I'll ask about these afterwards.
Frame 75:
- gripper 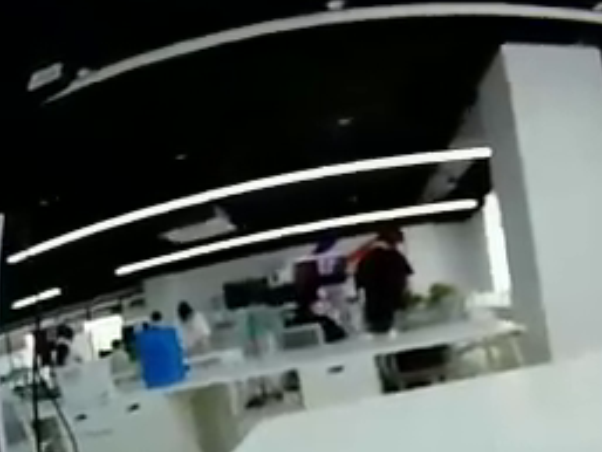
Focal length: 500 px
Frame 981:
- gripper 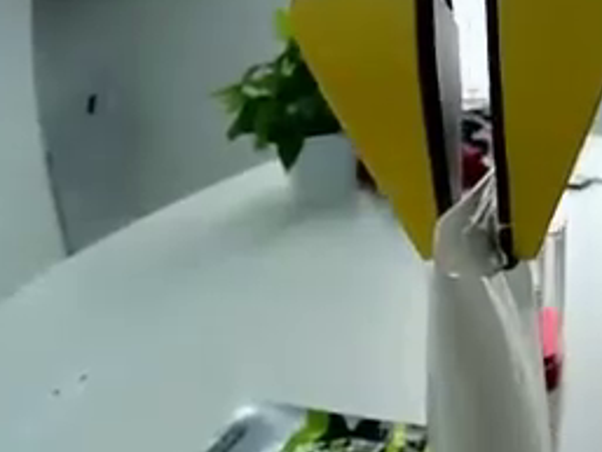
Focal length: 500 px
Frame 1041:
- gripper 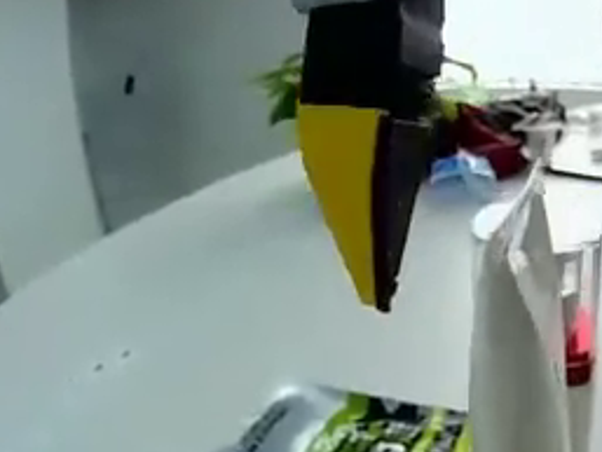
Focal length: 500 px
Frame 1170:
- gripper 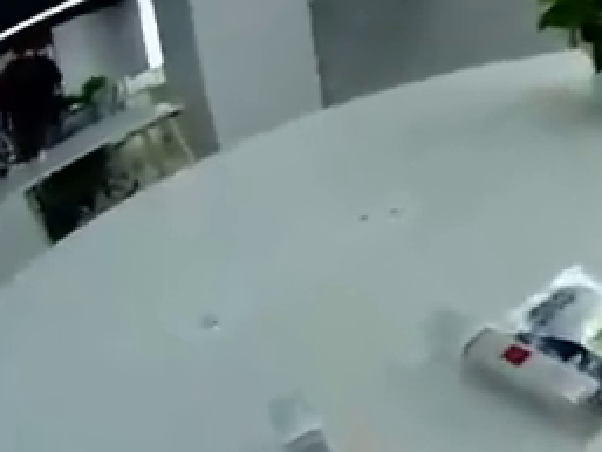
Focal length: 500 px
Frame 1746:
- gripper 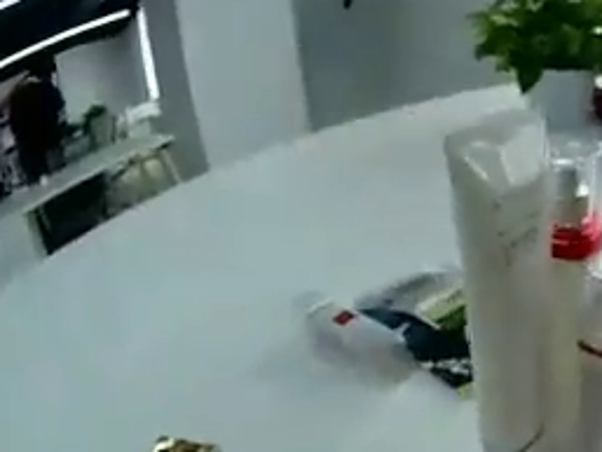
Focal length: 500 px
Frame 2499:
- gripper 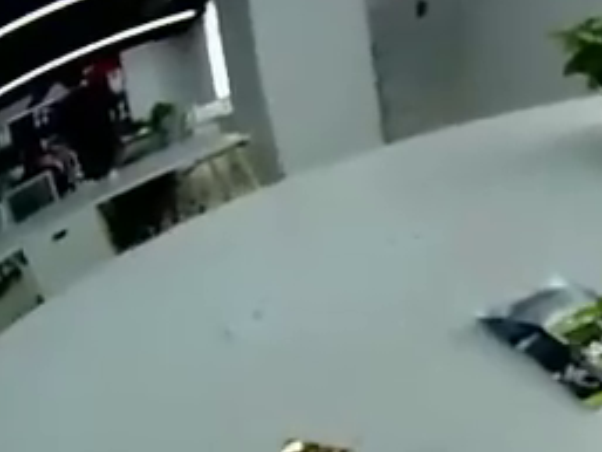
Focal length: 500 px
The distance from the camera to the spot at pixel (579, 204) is 61 cm.
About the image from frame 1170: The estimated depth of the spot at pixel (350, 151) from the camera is 78 cm.
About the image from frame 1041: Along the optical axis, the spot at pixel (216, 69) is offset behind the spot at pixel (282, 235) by 196 cm.
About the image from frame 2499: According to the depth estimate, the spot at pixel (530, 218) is 60 cm from the camera.
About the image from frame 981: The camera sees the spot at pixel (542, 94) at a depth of 6 cm.
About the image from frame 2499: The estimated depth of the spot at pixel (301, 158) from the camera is 291 cm.
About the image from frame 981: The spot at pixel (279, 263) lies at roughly 64 cm from the camera.
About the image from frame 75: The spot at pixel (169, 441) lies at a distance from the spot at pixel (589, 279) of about 259 cm.
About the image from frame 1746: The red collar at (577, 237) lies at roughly 19 cm from the camera.
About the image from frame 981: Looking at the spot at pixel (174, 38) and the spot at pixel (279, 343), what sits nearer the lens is the spot at pixel (279, 343).
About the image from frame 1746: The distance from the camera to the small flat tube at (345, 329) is 36 cm.
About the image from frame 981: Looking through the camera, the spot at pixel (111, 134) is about 295 cm away.
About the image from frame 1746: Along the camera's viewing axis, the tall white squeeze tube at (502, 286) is 17 cm out.
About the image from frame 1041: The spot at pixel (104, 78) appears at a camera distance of 311 cm.
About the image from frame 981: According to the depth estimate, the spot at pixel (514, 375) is 7 cm from the camera.
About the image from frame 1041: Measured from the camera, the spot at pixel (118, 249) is 95 cm away.
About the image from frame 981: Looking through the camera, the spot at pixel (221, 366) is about 42 cm away.
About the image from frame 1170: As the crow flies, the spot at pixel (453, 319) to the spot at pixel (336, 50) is 331 cm.
